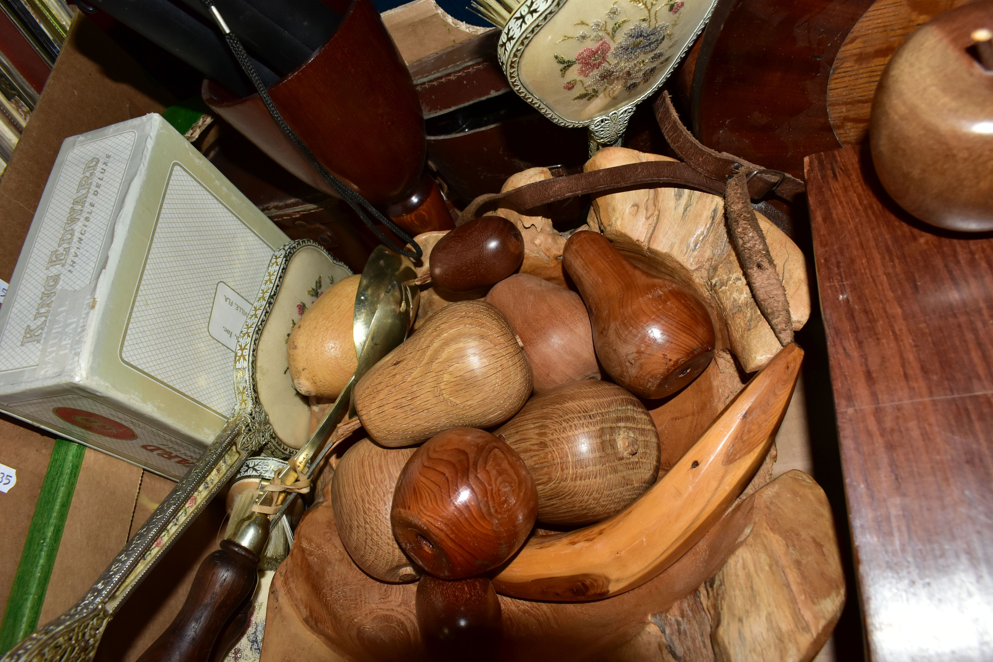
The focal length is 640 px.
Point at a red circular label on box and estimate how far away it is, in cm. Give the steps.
Position in the image: (94, 423)
Endpoints: (53, 409), (136, 436)
Apparent span = √((136 - 53)² + (436 - 409)²) = 87 px
True span ≈ 5.1 cm
Distance from the camera = focal length × true span / apparent span = 640 × 5.1 / 87 = 37.5 cm
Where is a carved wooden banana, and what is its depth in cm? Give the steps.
Position in the image: (662, 505)
Endpoints: (525, 598), (802, 356)
Apparent span = √((802 - 525)² + (598 - 356)²) = 368 px
True span ≈ 17.5 cm
Distance from the camera = focal length × true span / apparent span = 640 × 17.5 / 368 = 30.4 cm
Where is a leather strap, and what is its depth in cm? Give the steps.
Position in the image: (595, 187)
Endpoints: (460, 214), (722, 181)
Apparent span = √((722 - 460)² + (214 - 181)²) = 264 px
True span ≈ 15.7 cm
Distance from the camera = focal length × true span / apparent span = 640 × 15.7 / 264 = 38.1 cm
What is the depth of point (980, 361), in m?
0.25
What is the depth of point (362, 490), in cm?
34.2
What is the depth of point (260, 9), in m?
0.35
